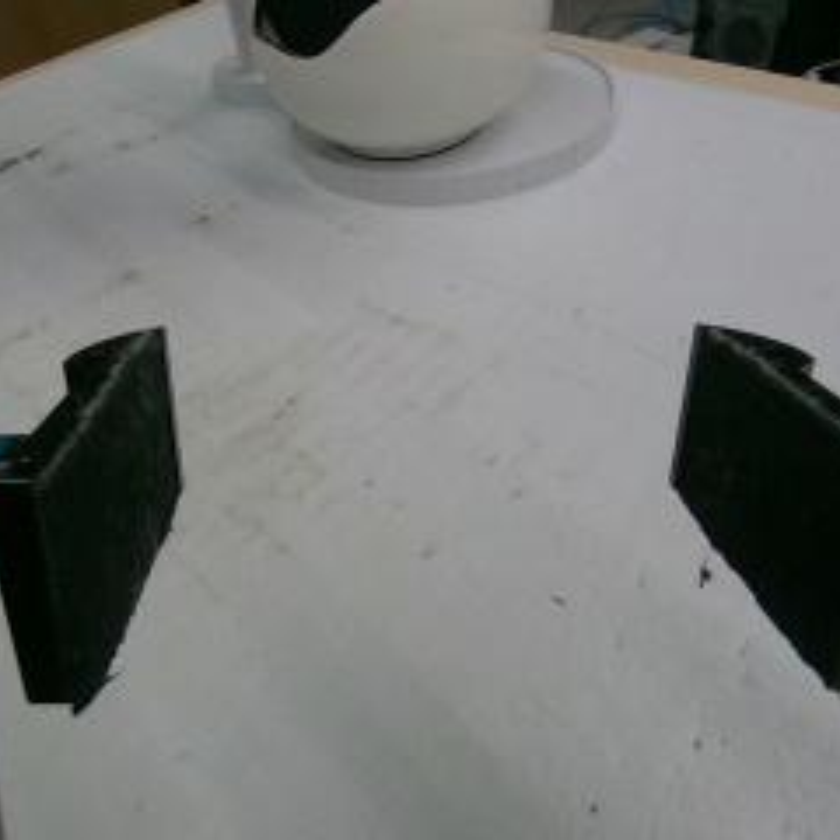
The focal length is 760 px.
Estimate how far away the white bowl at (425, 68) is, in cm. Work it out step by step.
True size ~ 11.2 cm
Opposite edges: (267, 78), (526, 78)
Size in pixels = 526 - 267 = 259 px
Distance = focal length * true size / size in pixels = 760 * 11.2 / 259 = 32.9 cm
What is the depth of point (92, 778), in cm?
17.9
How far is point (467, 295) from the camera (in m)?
0.293
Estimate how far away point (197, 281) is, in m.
0.328
